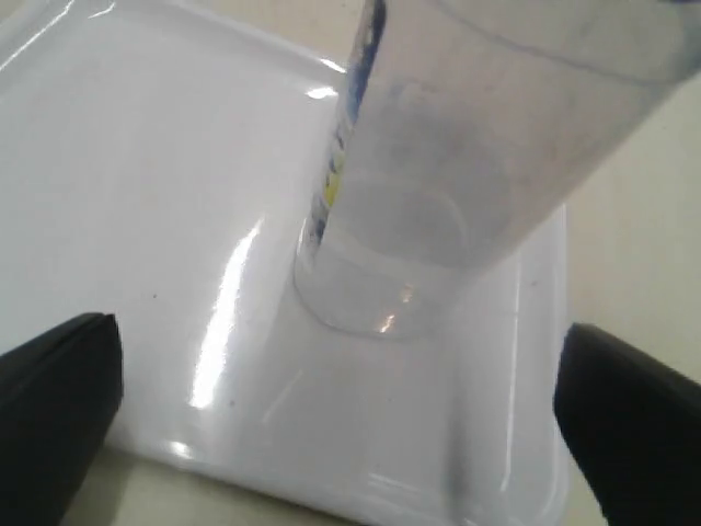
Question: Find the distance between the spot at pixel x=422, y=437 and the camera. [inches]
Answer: 7 inches or so.

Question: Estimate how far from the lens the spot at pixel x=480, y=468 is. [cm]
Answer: Roughly 18 centimeters.

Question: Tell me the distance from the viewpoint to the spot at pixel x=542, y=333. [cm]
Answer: Looks like 21 centimeters.

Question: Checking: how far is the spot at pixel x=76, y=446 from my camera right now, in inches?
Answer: It's roughly 3 inches from the lens.

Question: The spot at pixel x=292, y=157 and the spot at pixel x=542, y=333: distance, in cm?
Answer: They're about 12 centimeters apart.

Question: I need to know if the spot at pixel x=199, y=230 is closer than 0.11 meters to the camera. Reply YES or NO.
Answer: NO.

